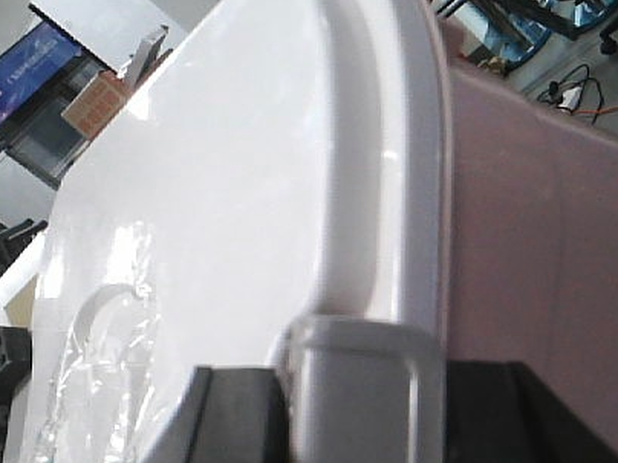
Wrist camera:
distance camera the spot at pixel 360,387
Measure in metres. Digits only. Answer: 0.09
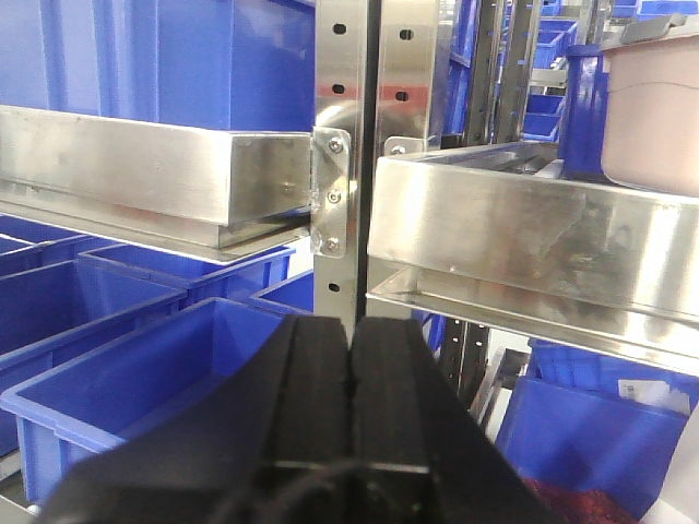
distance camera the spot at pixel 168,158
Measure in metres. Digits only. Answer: 0.41
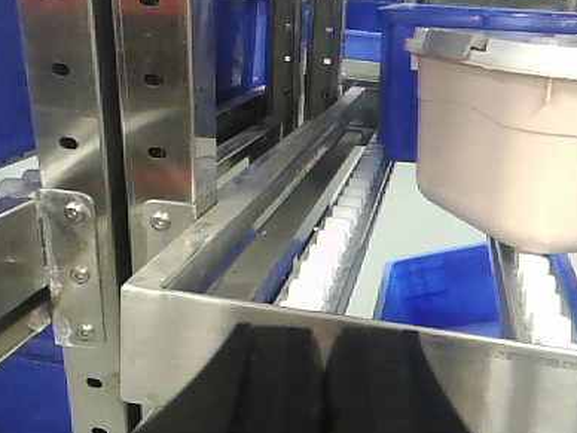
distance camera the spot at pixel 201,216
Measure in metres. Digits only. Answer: 0.50
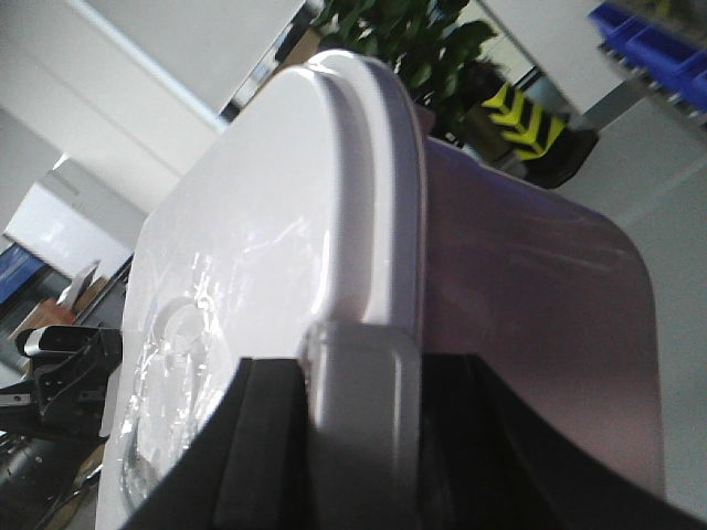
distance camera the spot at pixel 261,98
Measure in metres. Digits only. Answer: 0.21
